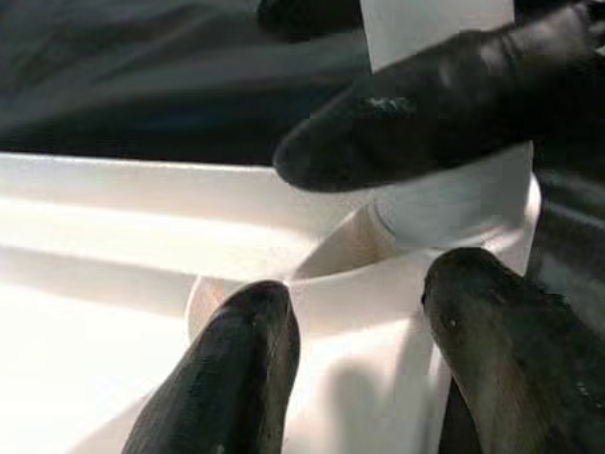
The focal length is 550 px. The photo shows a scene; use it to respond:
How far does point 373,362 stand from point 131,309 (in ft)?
0.318

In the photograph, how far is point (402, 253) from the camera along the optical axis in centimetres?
16.1

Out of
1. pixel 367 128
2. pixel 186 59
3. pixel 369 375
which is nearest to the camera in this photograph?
pixel 367 128

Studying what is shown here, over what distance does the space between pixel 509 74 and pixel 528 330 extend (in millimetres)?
54

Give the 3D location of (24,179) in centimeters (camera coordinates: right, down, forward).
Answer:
(-13.5, -2.3, 26.6)

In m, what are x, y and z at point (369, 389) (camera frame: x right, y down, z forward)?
(0.020, 0.047, 0.158)

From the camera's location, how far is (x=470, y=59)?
0.334 ft

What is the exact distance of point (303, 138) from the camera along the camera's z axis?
11.9 cm

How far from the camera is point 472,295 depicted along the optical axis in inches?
3.17

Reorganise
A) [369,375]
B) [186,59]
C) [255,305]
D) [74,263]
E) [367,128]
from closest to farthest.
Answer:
1. [255,305]
2. [367,128]
3. [369,375]
4. [74,263]
5. [186,59]

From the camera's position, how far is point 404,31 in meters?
0.113

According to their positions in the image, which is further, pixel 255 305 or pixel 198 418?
pixel 255 305

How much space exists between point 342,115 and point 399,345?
0.258ft

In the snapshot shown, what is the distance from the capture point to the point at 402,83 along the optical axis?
0.108 metres

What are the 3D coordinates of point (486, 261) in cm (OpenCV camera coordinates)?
(3.1, 0.6, 9.2)

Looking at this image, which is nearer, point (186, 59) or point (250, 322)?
point (250, 322)

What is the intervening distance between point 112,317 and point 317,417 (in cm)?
9.6

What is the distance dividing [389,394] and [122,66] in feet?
0.995

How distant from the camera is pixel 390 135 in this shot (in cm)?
11.1

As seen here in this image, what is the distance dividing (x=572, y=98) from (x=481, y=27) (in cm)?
2.3

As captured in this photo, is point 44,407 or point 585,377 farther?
point 44,407

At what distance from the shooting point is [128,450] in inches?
2.40

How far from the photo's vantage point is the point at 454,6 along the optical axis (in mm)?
107
